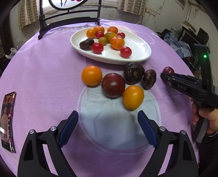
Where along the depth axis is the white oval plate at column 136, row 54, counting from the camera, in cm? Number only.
23.4
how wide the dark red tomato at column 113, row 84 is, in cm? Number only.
3.9
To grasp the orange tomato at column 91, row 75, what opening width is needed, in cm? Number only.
3.8
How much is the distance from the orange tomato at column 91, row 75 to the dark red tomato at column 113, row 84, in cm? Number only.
4.1
